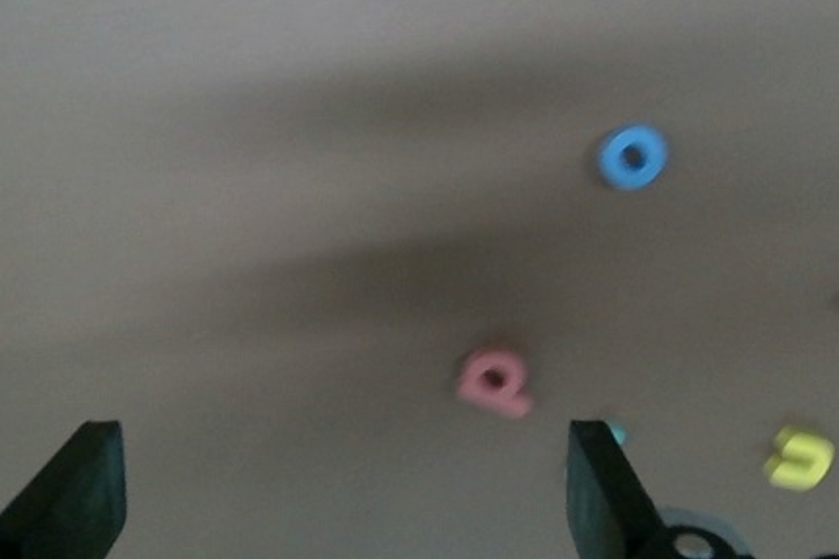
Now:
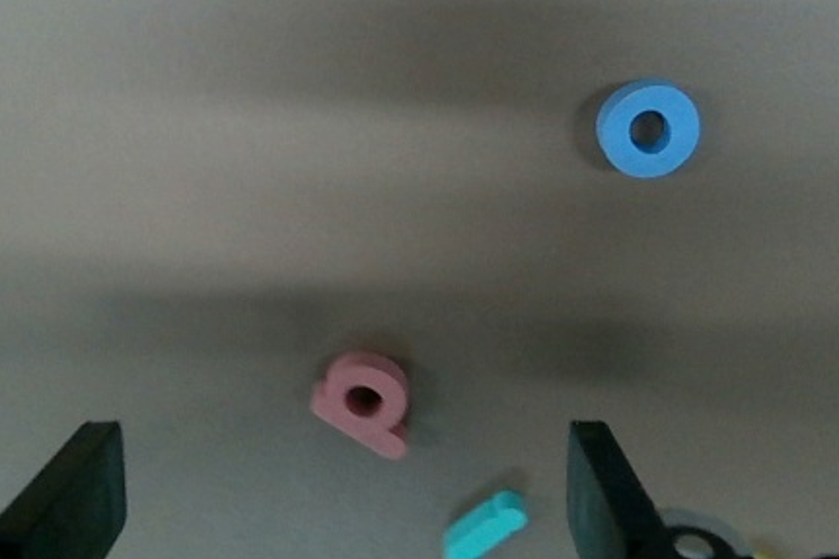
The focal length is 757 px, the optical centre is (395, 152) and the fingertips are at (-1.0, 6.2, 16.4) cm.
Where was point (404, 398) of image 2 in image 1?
[522, 370]
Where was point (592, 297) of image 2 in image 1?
[623, 275]
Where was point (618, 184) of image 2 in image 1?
[618, 196]
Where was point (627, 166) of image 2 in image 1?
[623, 183]
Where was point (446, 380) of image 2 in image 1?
[550, 352]
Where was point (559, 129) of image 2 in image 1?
[574, 168]
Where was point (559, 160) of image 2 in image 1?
[578, 188]
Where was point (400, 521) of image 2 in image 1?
[535, 463]
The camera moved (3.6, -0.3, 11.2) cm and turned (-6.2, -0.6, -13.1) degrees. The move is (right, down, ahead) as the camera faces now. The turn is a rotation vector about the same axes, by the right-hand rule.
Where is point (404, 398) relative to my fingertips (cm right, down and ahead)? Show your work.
In image 1: (522, 370)
Lens distortion: small
Corrected for the turn = (522, 370) rotated by (6.2, 0.6, 13.1) degrees = (484, 308)
Parallax in y = 308 - 398 = -90 px
Pixels from centre = 308 - 152 = 156 px
Depth = (focal length * move down - pixels from centre * move ahead) / parallax = (757 * (-0.3) - 156 * 11.2) / (-90) = (-227.1 - 1747.2) / (-90) = -1974.3 / (-90) = 21.9 cm
Right of the camera = (x - centre x) * depth / focal length = (404 - 395) * 21.9 / 757 = 0.3 cm
Down from the camera = (y - centre y) * depth / focal length = (398 - 152) * 21.9 / 757 = 7.1 cm
Offset = (right, down, depth) - fingertips = (0.3, 7.1, 21.9) - (-1.0, 6.2, 16.4) = (1.3, 0.9, 5.5) cm
Would closing now pinch that exact spot? no
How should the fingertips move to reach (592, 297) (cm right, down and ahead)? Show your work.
In image 1: (623, 275)
Lens distortion: small
Corrected for the turn = (623, 275) rotated by (6.2, 0.6, 13.1) degrees = (604, 242)
Parallax in y = 242 - 297 = -55 px
Pixels from centre = 242 - 152 = 90 px
Depth = (focal length * move down - pixels from centre * move ahead) / parallax = (757 * (-0.3) - 90 * 11.2) / (-55) = (-227.1 - 1008) / (-55) = -1235.1 / (-55) = 22.5 cm
Right of the camera = (x - centre x) * depth / focal length = (592 - 395) * 22.5 / 757 = 5.9 cm
Down from the camera = (y - centre y) * depth / focal length = (297 - 152) * 22.5 / 757 = 4.3 cm
Offset = (right, down, depth) - fingertips = (5.9, 4.3, 22.5) - (-1.0, 6.2, 16.4) = (6.9, -1.9, 6.1) cm
Would closing now pinch that exact spot? no
